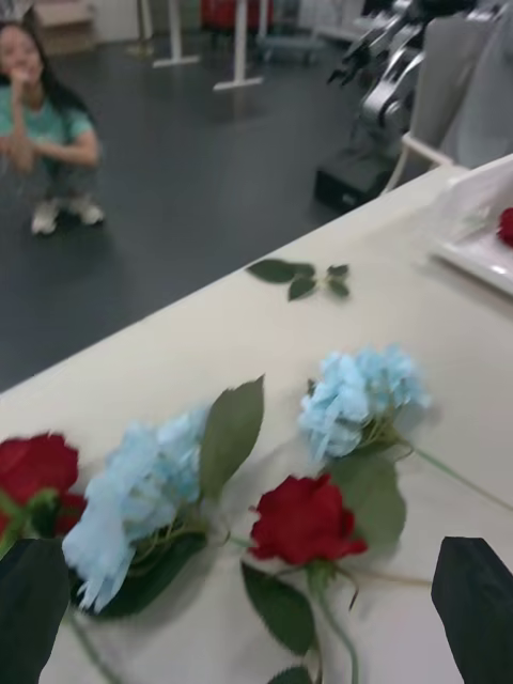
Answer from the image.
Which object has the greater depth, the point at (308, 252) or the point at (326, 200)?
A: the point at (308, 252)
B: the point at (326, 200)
B
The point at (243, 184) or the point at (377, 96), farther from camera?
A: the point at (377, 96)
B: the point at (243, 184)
B
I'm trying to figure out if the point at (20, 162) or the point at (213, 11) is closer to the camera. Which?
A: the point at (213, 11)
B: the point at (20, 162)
B
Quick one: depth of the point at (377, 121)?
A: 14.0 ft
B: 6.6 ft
B
